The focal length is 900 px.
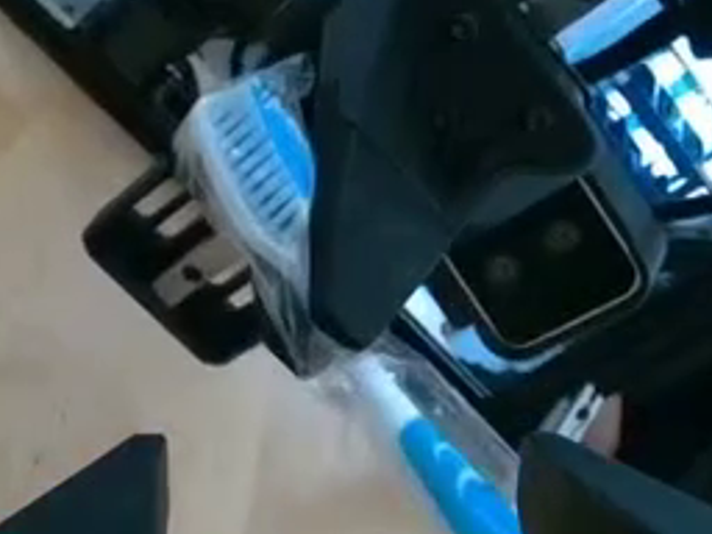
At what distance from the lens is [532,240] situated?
0.772 feet

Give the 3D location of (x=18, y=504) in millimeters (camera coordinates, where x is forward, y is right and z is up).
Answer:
(305, -120, -84)

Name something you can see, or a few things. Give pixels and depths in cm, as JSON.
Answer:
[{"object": "blue handle", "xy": [460, 479], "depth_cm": 13.6}]

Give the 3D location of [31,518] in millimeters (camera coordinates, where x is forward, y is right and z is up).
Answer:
(77, -29, -23)

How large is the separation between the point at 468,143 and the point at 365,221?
0.038 m

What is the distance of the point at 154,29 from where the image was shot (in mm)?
509

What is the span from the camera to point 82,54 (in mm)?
503

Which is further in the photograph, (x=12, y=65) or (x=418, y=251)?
(x=12, y=65)

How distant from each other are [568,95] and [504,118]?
13 mm

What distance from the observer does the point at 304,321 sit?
0.146 metres

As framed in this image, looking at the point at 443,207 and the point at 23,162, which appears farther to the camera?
the point at 23,162

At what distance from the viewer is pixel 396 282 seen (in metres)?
0.154

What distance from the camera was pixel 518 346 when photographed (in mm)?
242

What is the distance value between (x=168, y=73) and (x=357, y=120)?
0.394 metres

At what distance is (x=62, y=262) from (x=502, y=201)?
27.4cm

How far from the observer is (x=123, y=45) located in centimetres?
50.7

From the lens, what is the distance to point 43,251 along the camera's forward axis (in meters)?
0.398

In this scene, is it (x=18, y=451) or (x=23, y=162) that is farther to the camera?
(x=23, y=162)
